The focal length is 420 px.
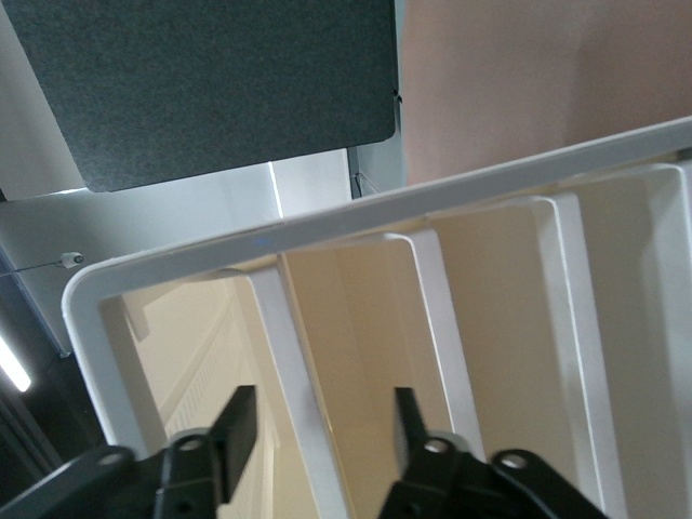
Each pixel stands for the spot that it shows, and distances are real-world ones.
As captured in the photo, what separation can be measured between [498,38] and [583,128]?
12.6 centimetres

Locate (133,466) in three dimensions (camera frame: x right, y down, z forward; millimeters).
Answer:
(-56, 52, 107)

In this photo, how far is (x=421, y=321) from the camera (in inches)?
7.54

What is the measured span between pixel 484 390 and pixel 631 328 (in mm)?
97

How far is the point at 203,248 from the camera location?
158 millimetres

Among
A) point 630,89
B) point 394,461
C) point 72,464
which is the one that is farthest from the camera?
point 394,461

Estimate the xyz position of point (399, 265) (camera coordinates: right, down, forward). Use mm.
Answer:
(24, 1, 200)

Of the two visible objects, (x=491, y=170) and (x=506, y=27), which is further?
(x=506, y=27)

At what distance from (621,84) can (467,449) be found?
0.799 feet

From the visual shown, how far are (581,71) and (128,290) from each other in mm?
301

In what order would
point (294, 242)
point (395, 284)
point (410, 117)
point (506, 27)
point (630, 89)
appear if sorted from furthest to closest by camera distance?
point (410, 117) > point (506, 27) > point (630, 89) > point (395, 284) > point (294, 242)

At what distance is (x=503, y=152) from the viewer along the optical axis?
15.32 inches

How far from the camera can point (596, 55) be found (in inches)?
10.37

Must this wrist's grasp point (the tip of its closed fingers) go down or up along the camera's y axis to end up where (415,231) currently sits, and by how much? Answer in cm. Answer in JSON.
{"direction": "up", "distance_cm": 7.6}

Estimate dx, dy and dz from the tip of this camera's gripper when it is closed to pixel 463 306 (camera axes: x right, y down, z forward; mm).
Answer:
(68, -41, 49)

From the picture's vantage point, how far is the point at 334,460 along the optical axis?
17.5 centimetres

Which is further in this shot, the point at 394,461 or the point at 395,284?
the point at 394,461

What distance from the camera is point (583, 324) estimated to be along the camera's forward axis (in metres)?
0.193

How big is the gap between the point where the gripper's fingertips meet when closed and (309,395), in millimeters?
12

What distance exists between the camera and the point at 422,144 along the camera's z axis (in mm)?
573

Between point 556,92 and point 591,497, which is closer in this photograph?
point 591,497

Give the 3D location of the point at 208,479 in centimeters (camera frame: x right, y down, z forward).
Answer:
(-3.2, 4.9, 9.5)

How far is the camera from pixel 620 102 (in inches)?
10.00

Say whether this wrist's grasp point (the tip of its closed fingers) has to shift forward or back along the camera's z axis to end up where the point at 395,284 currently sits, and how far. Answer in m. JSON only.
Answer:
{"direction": "forward", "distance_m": 0.052}

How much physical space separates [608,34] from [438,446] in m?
0.269

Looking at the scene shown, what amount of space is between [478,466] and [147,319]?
149 millimetres

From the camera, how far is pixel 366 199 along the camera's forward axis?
6.54 inches
